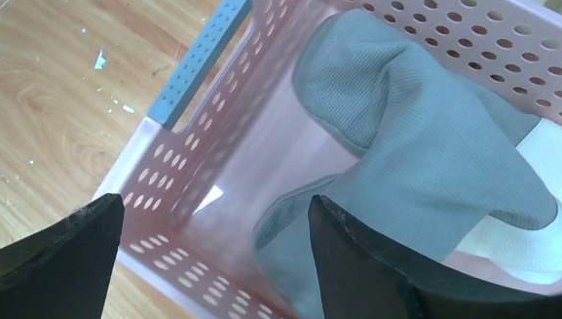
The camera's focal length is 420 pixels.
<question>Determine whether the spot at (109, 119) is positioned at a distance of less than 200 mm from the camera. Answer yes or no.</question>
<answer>No</answer>
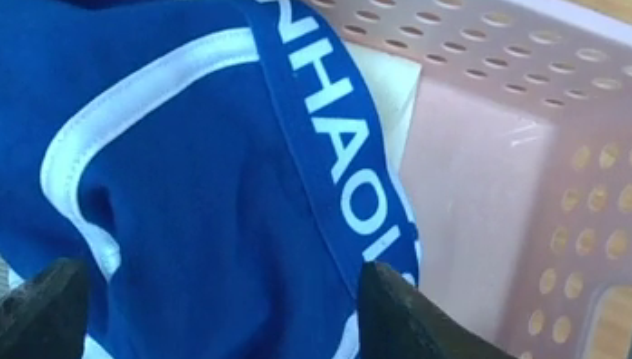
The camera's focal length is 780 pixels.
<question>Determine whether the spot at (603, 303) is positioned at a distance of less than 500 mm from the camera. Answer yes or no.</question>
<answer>Yes</answer>
